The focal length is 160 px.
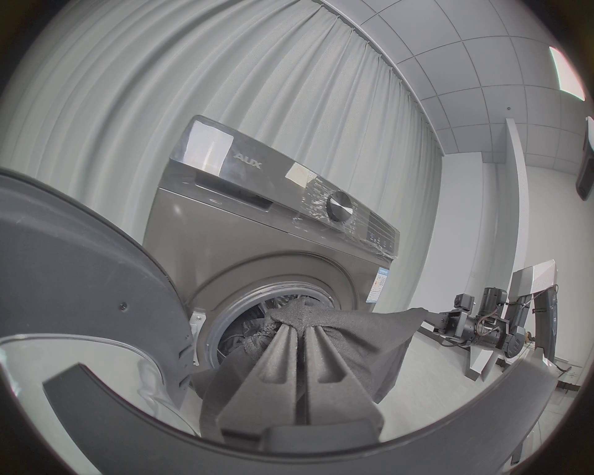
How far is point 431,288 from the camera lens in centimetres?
181.7

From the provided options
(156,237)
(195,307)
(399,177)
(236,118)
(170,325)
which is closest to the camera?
(170,325)

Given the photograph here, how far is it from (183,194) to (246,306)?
0.206 m

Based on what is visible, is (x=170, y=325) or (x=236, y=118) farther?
(x=236, y=118)

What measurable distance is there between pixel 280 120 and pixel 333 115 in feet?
1.324

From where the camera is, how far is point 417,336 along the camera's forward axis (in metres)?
1.596

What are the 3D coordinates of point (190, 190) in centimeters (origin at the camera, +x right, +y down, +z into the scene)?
(-14.7, -6.5, 19.2)

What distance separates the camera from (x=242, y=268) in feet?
0.828

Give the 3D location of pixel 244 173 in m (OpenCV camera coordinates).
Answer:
(-0.076, -0.092, 0.216)

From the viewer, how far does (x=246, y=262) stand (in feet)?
0.829

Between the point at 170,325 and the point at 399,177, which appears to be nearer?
the point at 170,325

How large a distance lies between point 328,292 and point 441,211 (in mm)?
2717

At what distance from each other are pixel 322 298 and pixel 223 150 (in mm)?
336

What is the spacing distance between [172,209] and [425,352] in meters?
2.278

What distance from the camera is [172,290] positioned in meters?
0.144

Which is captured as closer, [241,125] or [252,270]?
[252,270]

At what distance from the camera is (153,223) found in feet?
0.581

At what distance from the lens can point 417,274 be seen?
1.916m

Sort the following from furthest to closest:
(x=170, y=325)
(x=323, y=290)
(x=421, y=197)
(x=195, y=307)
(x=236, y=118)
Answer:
1. (x=421, y=197)
2. (x=236, y=118)
3. (x=323, y=290)
4. (x=195, y=307)
5. (x=170, y=325)

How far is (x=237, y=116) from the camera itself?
0.622 m

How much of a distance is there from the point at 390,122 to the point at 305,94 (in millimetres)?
950

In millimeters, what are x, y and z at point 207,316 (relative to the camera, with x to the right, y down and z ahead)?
(-155, 137, 238)

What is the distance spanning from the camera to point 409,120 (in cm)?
135.2
